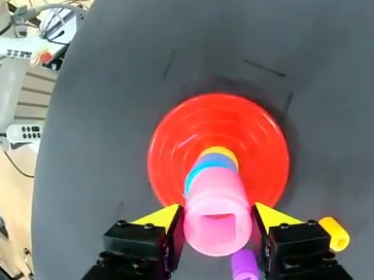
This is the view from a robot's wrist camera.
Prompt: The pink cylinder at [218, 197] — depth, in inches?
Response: about 4.0 inches

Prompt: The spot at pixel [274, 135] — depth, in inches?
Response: about 8.9 inches

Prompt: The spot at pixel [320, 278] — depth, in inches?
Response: about 2.1 inches

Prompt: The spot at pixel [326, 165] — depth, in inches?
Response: about 9.3 inches

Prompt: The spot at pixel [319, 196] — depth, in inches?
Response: about 9.5 inches

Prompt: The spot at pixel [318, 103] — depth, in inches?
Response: about 9.2 inches

